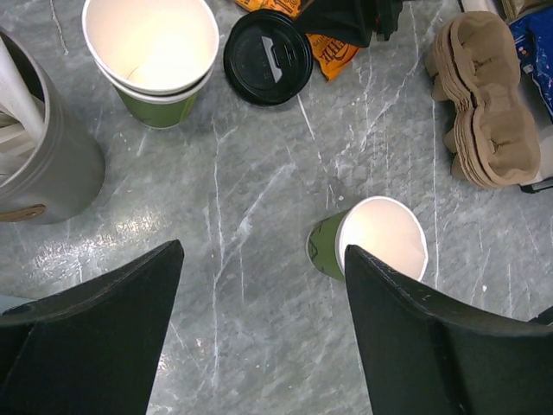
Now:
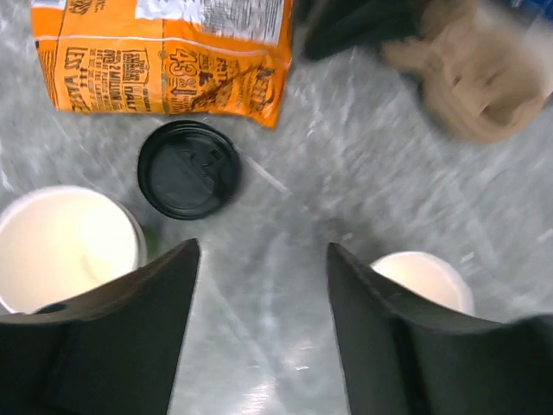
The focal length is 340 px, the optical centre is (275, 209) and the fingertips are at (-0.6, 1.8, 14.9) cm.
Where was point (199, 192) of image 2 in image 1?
[261, 78]
